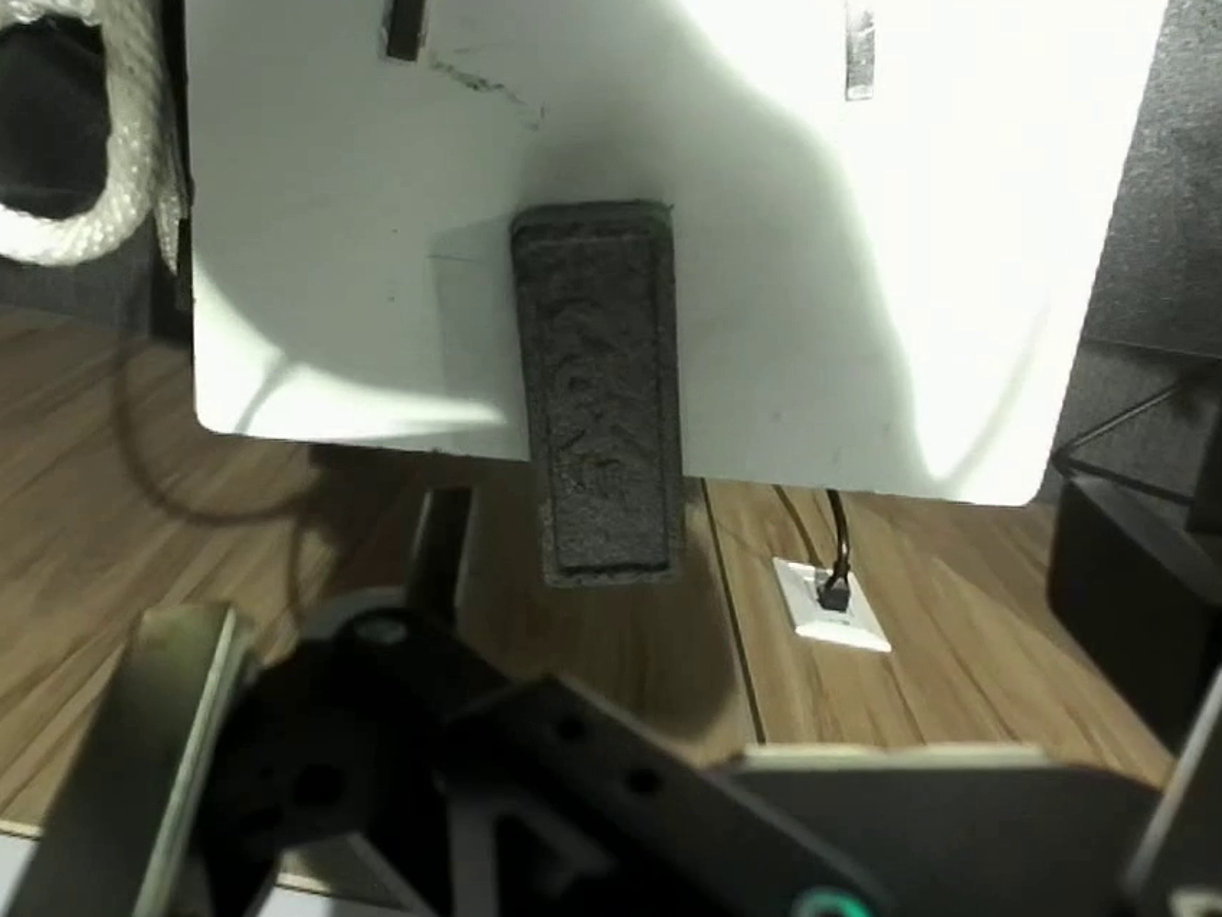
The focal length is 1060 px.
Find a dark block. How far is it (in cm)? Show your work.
Location: (603, 399)
Edge pixels: (589, 202), (610, 584)
Apparent span = sqrt((610 - 589)^2 + (584 - 202)^2) = 383 px
Actual span ≈ 12.7 cm
Distance from the camera = focal length * actual span / apparent span = 1060 * 12.7 / 383 = 35.1 cm
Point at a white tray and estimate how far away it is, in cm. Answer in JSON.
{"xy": [340, 180], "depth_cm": 34.7}
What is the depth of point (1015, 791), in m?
0.093
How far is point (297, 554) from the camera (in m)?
0.869
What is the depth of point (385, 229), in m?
0.350
